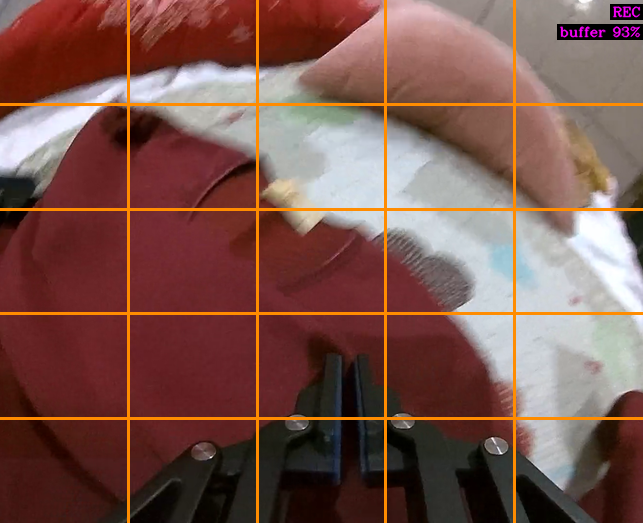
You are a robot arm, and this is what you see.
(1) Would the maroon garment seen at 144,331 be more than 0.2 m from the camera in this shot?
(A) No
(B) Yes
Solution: A
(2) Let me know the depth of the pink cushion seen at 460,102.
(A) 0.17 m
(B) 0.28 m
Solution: B
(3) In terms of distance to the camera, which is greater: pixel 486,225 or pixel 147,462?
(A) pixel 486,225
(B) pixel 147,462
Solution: A
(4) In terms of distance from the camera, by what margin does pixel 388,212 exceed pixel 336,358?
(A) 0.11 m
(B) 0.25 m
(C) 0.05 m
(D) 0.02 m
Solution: A
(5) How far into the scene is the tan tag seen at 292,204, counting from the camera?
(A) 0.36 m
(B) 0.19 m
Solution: B
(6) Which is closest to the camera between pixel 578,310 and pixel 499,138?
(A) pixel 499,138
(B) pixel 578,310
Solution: B
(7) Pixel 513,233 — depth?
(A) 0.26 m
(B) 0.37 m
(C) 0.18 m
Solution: A
